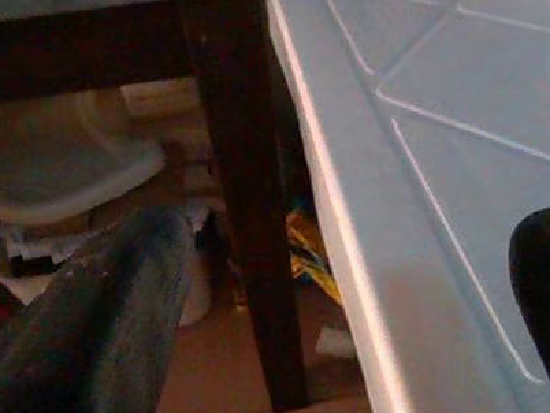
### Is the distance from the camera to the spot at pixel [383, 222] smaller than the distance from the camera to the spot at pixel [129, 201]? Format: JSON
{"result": true}

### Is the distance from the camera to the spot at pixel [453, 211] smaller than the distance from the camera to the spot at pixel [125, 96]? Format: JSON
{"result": true}

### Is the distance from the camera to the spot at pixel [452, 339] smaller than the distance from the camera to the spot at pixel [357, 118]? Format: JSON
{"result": true}

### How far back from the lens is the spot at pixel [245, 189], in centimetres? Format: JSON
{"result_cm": 56.2}

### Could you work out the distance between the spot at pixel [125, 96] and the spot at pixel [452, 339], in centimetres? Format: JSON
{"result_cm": 98.0}

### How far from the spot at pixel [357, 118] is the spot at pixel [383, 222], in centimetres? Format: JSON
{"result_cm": 6.2}

